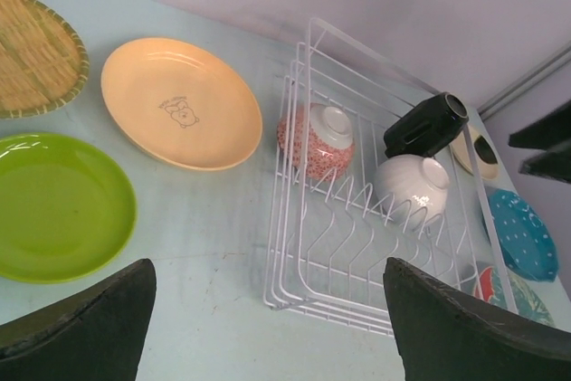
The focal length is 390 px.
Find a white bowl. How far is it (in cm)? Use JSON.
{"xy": [411, 183], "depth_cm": 53.7}
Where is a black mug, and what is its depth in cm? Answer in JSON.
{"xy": [427, 128], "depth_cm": 57.1}
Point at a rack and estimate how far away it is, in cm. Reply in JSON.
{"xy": [337, 228], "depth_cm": 53.5}
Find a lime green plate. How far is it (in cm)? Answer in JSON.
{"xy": [41, 196], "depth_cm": 35.9}
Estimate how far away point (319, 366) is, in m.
0.430
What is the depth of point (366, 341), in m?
0.475
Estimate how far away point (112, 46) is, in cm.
48.3
